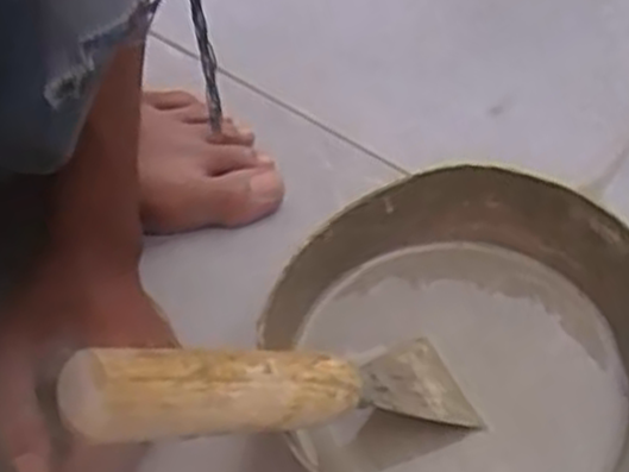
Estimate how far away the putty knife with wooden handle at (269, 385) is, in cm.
37.2
